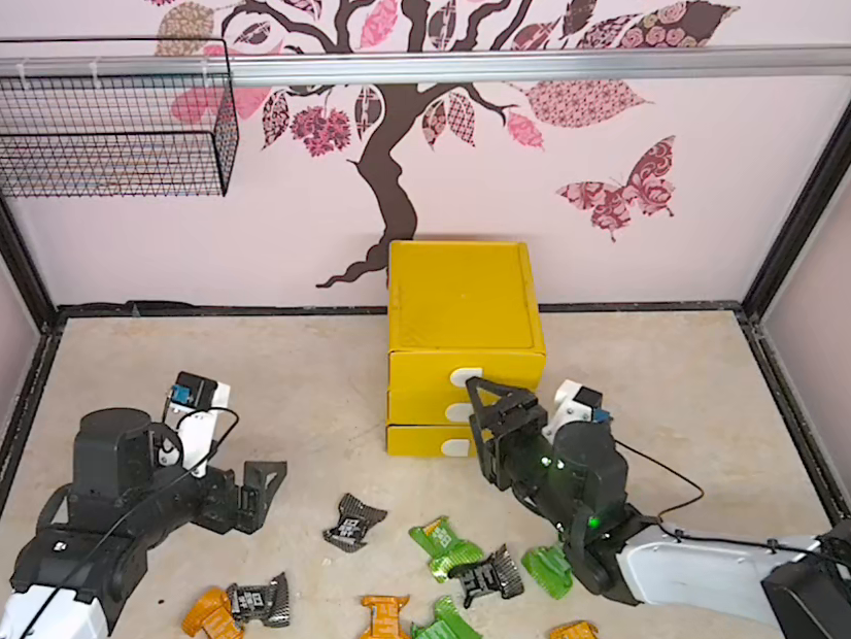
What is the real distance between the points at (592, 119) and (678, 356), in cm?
39.8
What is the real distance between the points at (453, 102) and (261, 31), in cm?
27.2
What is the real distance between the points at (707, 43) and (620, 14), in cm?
12.0
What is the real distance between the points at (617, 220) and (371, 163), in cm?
39.7
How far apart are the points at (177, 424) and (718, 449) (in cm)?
77.7
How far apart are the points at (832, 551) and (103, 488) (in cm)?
53.9
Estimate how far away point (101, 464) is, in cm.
58.5
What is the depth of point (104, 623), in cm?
54.6
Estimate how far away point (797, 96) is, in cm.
101.6
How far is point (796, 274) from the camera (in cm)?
118.3
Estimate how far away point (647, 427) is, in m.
1.088
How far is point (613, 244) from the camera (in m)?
1.192
